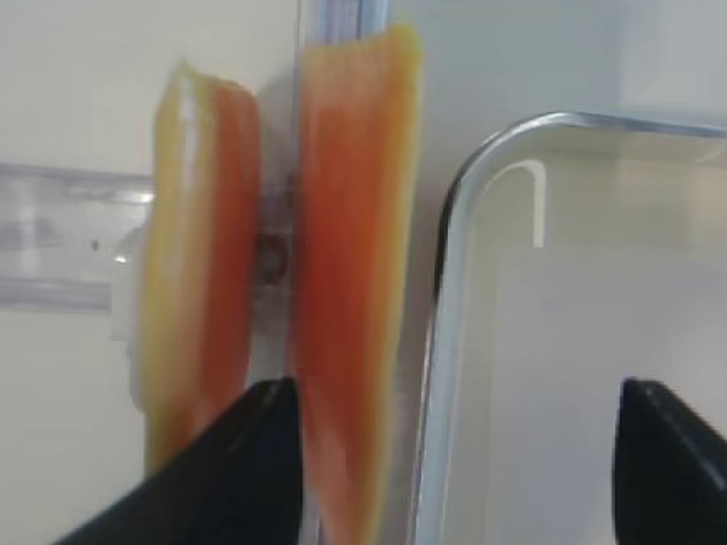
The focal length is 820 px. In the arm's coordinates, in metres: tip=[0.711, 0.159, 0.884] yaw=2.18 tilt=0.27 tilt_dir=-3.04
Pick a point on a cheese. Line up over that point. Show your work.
Cheese: pixel (356, 280)
Where the gripper would land: (407, 282)
Offset right in the picture ≈ -0.015 m
Offset up in the picture ≈ 0.019 m
Picture right, in the arm's axes = (cos(yaw), sin(yaw)) = (cos(2.18), sin(2.18)) = (-0.572, 0.820)
Picture up, in the arm's axes = (-sin(yaw), cos(yaw)) = (-0.820, -0.572)
Move = offset right · picture right + offset up · picture up = -0.015 · (-0.572, 0.820) + 0.019 · (-0.820, -0.572) = (-0.007, -0.023) m
Target = tip + move = (0.711, 0.159) + (-0.007, -0.023) = (0.704, 0.136) m
Length of the move = √((-0.007)² + (-0.023)²) = 0.024 m
Lined up before moving (within 0.02 m)? 0.024 ≥ 0.02, so no
